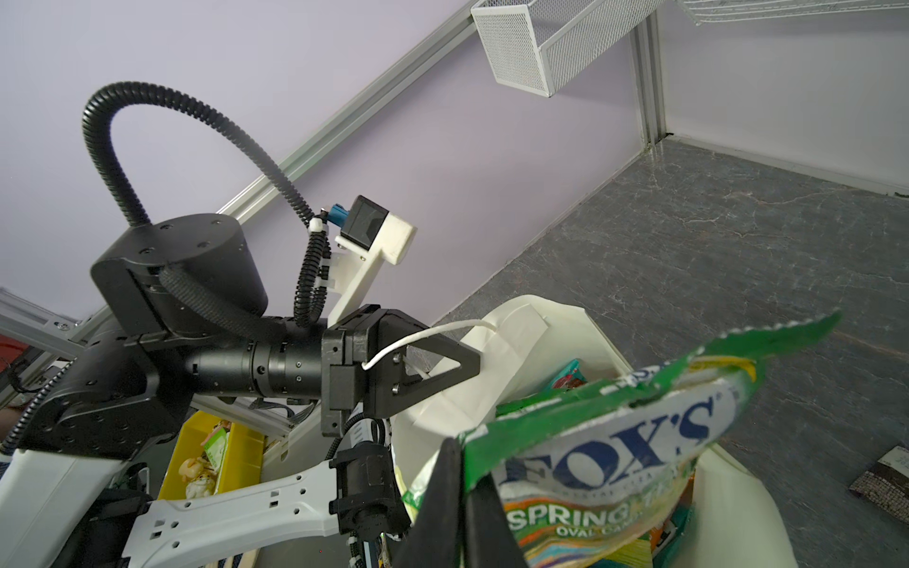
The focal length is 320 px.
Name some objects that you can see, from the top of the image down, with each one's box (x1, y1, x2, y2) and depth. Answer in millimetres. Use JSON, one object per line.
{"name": "white mesh basket", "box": [472, 0, 663, 97], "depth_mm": 371}
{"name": "yellow plastic bin", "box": [158, 411, 264, 500], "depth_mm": 643}

